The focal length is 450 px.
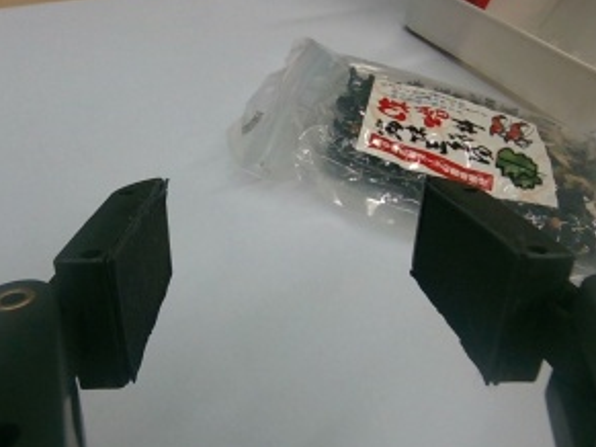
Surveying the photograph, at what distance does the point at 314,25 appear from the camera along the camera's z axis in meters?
0.43

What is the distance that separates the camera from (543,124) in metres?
0.34

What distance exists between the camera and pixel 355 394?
18.7cm

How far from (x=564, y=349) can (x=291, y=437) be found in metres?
0.12

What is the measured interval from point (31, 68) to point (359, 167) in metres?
0.23

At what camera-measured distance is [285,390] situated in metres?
0.18

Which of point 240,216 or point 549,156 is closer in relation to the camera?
point 240,216

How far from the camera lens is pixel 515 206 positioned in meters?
0.27

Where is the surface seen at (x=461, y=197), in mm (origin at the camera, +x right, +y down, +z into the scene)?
(34, -5, 96)

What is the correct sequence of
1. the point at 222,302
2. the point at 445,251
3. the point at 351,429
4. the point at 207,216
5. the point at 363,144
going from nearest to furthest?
the point at 445,251
the point at 351,429
the point at 222,302
the point at 207,216
the point at 363,144

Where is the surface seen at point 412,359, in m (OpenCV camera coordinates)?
(0.052, 0.062, 0.205)

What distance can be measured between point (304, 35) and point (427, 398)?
1.094 ft

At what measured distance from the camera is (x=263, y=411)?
6.78 inches

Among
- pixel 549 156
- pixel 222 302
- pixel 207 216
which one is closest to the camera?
pixel 222 302

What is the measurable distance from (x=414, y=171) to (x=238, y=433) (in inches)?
7.02

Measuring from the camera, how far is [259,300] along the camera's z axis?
20.7 cm

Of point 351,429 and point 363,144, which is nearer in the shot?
point 351,429

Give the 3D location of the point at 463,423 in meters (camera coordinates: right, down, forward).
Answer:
(0.069, 0.084, 0.190)

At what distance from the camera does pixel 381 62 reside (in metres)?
0.41

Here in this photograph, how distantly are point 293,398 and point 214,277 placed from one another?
0.07 metres

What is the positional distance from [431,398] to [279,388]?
0.07m

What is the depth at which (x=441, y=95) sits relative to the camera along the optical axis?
334 millimetres

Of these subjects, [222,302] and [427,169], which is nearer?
[222,302]
